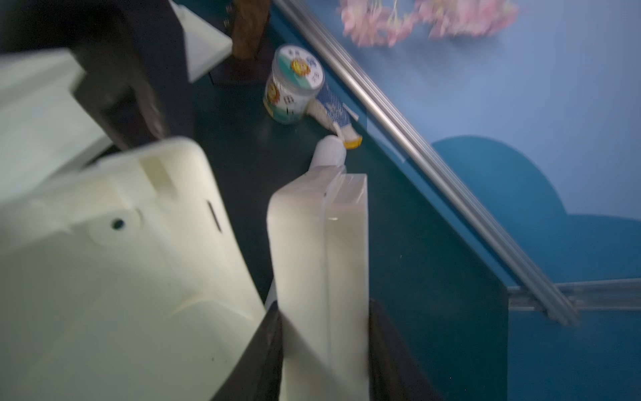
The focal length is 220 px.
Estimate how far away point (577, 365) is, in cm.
38.5
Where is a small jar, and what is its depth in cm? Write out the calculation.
Position in the image: (297, 78)
Edge pixels: (268, 79), (317, 92)
Apparent size = √((317 - 268)² + (92 - 79)²) = 51 px
Actual size ≈ 8.0 cm
Depth = focal length · actual size / apparent size = 220 · 8.0 / 51 = 34.5 cm
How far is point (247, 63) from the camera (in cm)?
42.8
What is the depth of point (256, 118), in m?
0.398
